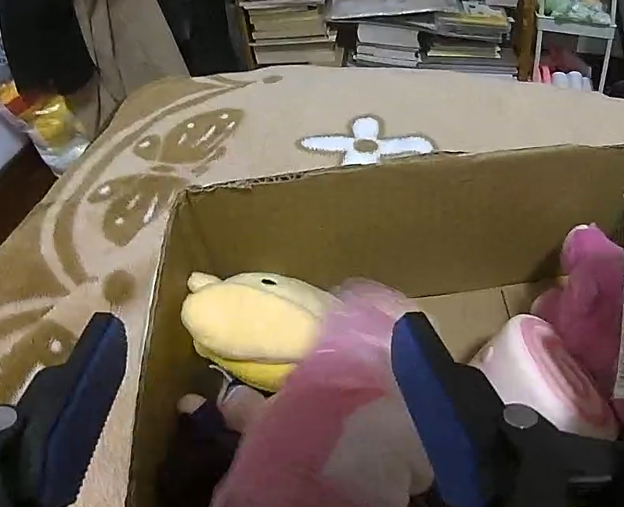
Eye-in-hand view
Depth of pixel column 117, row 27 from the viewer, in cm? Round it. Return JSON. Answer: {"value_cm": 94}
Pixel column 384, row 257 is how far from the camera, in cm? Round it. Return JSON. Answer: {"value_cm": 25}
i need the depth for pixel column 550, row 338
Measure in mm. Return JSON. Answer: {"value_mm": 198}
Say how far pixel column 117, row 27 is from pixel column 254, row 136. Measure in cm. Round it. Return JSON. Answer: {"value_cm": 75}
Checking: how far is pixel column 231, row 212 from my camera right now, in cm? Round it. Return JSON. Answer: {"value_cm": 22}
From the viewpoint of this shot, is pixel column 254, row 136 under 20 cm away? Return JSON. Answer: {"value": false}
